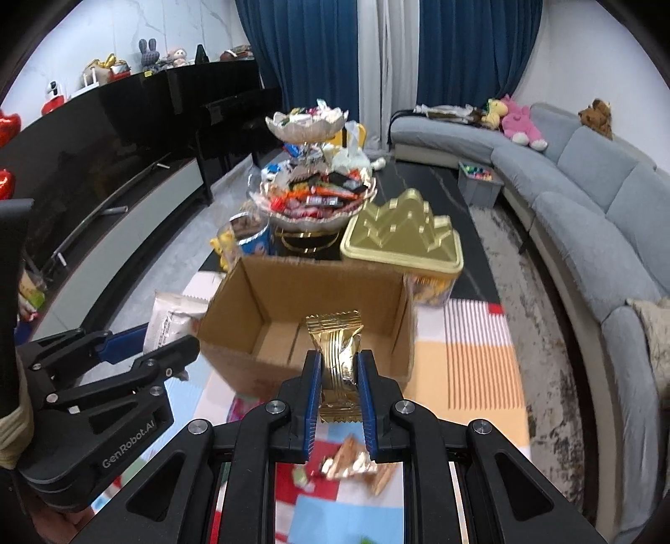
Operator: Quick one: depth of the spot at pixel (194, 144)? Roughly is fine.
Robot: around 53 inches
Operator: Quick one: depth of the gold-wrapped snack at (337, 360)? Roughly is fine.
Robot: around 5 inches
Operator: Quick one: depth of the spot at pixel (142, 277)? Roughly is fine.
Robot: around 46 inches
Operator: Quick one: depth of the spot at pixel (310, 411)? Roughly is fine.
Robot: around 3 inches
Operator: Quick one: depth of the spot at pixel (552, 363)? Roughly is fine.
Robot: around 28 inches
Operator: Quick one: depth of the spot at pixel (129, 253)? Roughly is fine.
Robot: around 40 inches
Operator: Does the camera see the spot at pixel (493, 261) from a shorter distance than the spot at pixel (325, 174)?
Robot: no
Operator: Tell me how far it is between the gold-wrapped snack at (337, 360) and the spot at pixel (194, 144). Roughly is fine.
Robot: around 73 inches
